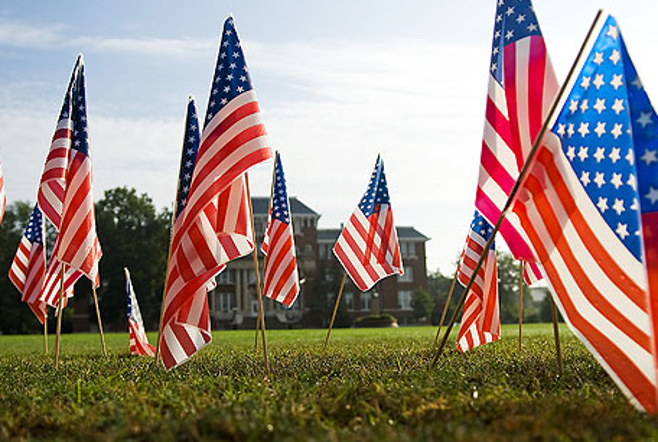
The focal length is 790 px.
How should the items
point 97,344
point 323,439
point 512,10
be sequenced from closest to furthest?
point 323,439
point 512,10
point 97,344

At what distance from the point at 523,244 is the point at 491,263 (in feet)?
19.5

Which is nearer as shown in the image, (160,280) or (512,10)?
(512,10)

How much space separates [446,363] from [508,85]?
431 cm

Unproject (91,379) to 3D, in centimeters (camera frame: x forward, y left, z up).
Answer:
(933, 283, -188)

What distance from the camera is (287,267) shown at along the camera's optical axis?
1529cm

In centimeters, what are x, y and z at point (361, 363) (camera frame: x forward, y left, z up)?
(1126, -46, -201)

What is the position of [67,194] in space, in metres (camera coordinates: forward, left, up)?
(11.69, 3.92, 0.40)

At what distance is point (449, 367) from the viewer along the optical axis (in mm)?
9962

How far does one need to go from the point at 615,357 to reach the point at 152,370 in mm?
6160

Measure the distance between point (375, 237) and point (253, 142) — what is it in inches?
270

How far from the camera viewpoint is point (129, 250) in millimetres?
66025

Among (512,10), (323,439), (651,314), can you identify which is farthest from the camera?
(512,10)

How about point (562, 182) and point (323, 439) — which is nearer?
point (323, 439)

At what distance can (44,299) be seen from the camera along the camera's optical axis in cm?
1649

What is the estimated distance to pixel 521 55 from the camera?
8.25m

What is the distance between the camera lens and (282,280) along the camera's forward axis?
15.3m

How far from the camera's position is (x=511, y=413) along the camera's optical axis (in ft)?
19.4

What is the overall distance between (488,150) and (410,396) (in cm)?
290

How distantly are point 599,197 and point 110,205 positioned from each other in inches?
2559

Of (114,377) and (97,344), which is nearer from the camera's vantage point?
(114,377)

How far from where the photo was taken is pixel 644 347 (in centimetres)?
611

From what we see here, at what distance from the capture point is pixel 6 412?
6.35m
